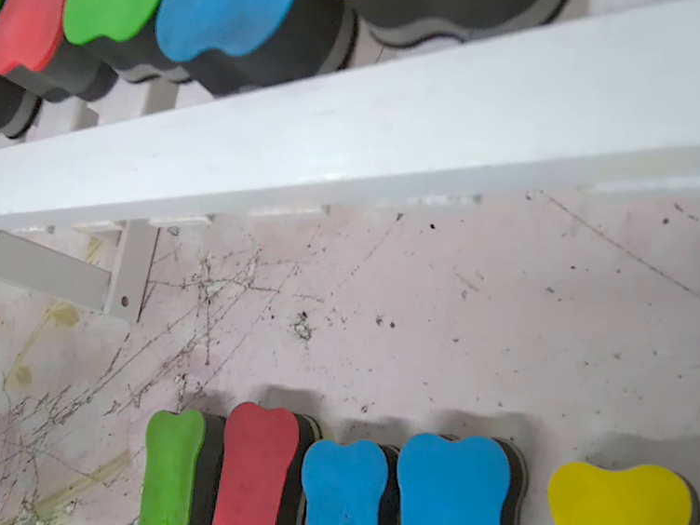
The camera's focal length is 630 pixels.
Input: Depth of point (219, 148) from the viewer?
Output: 4.9 inches
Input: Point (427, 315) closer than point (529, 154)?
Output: no
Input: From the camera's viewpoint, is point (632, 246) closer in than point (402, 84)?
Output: no
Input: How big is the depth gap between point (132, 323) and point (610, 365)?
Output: 5.1 inches
